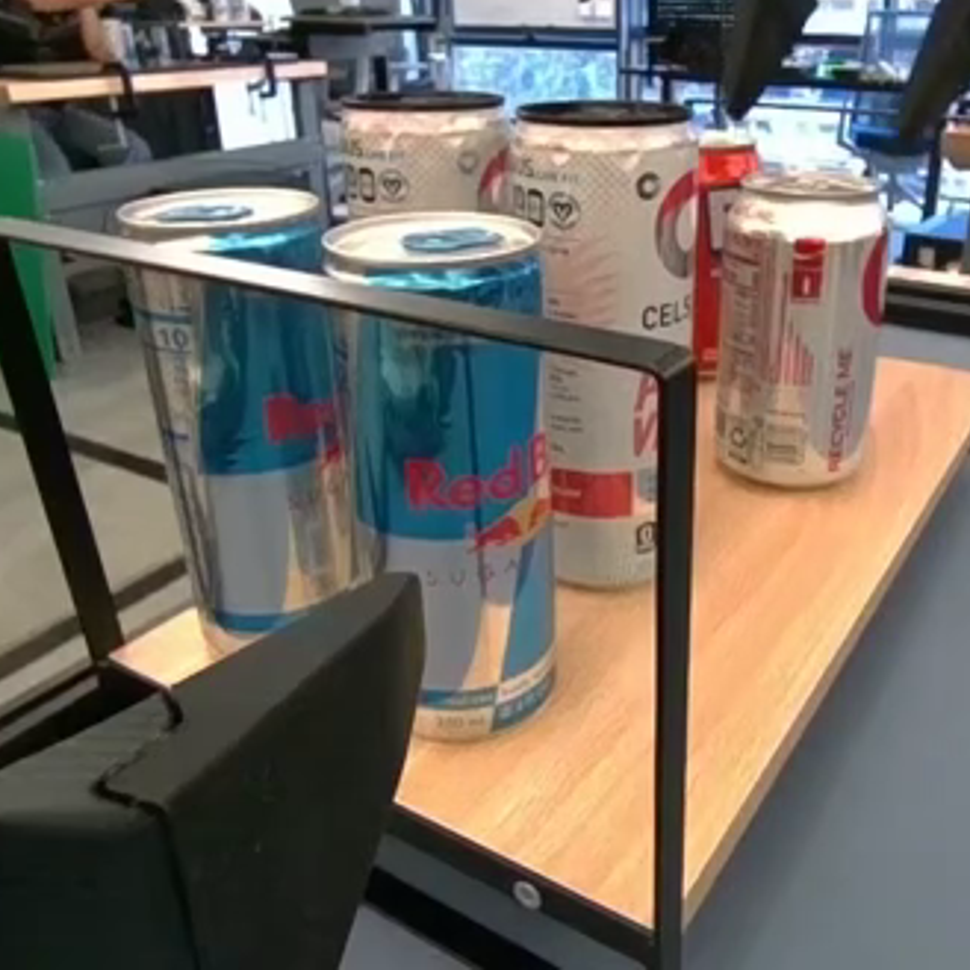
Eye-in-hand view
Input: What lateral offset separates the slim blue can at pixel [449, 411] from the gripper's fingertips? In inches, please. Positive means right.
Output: -2.0
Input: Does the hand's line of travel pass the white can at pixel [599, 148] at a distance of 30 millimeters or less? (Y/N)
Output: N
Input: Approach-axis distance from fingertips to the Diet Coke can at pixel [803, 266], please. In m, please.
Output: 0.262
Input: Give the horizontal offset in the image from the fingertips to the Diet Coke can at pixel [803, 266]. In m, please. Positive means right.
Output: 0.055
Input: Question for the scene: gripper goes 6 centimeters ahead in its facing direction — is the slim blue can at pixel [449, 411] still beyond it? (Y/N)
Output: Y
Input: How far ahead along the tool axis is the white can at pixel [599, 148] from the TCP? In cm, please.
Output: 18.2
